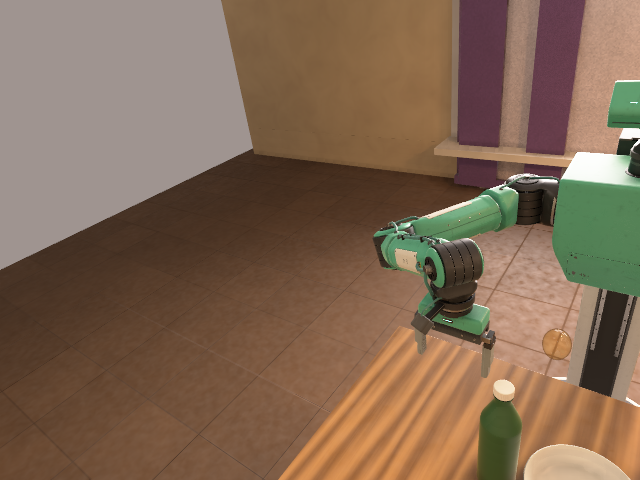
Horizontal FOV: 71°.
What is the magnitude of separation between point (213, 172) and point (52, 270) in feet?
7.166

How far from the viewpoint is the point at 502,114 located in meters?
3.564

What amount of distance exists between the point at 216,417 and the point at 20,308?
2.082 meters

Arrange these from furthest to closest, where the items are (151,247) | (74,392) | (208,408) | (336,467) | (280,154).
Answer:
(280,154), (151,247), (74,392), (208,408), (336,467)

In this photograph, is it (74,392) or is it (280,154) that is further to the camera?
(280,154)

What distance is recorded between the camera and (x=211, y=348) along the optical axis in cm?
263.6

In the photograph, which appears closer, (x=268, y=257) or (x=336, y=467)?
(x=336, y=467)

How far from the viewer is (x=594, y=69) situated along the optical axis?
3.065 metres

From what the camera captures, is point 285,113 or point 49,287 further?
point 285,113

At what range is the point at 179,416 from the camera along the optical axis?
2227 mm

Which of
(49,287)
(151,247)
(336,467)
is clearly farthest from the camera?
(151,247)

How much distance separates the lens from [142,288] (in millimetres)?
3320

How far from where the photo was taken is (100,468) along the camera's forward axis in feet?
6.657

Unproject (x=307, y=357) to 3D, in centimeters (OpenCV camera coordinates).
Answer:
(-6.9, 65.0, 246.3)

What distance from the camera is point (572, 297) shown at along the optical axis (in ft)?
8.512

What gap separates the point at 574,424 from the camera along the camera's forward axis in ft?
3.178

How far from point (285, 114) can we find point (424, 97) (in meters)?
1.752

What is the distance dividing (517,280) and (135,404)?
234.0 cm

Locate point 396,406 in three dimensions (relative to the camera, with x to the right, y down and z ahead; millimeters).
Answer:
(184, 401, 1072)

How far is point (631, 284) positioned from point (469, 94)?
2.872 meters

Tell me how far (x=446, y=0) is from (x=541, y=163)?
151.6 cm

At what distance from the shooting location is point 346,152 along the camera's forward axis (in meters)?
4.909

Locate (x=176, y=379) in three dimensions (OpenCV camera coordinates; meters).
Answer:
(-0.791, 0.769, 2.453)
